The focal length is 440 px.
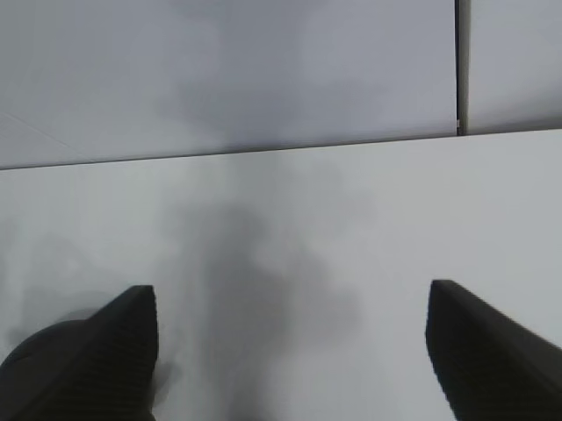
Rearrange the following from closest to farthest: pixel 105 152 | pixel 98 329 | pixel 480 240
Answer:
pixel 98 329, pixel 480 240, pixel 105 152

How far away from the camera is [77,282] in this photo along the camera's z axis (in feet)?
1.65

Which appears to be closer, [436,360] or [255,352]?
[436,360]

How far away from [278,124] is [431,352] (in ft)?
1.37

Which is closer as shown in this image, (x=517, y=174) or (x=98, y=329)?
(x=98, y=329)

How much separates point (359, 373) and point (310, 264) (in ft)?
0.36

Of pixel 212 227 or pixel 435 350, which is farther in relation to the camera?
pixel 212 227

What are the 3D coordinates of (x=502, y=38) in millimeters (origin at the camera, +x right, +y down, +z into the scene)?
(192, -137, 385)

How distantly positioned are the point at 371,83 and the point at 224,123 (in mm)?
175

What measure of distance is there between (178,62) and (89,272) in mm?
261

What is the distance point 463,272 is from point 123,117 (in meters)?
0.40

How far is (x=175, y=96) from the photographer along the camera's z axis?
1.553 feet

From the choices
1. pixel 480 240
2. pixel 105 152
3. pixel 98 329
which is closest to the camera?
pixel 98 329

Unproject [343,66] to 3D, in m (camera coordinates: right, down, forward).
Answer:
(0.060, -0.125, 0.424)

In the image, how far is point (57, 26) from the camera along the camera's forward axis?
39.4cm

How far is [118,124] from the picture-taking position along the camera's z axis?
1.730ft

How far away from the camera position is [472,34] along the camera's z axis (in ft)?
1.26

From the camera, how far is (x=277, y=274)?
1.468 ft

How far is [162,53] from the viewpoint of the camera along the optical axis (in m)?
0.42

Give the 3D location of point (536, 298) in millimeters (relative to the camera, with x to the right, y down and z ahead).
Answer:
(219, 89, 381)

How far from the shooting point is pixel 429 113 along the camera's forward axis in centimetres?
48.4

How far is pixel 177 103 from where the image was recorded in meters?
0.48
